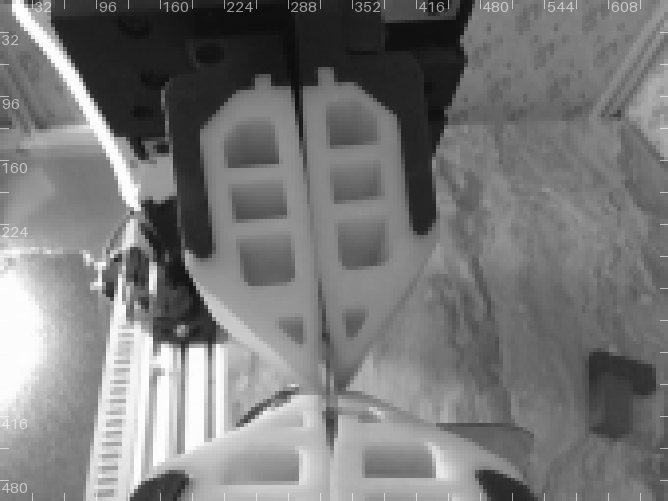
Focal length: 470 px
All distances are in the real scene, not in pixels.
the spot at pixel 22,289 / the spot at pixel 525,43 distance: 82.1cm
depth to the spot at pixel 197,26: 10.2cm
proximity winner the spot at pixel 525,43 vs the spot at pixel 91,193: the spot at pixel 91,193
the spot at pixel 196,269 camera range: 9.0cm
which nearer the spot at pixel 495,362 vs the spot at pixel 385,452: the spot at pixel 385,452
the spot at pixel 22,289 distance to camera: 55.3cm
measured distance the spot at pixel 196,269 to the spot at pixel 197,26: 5.5cm
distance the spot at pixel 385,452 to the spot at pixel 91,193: 69.0cm
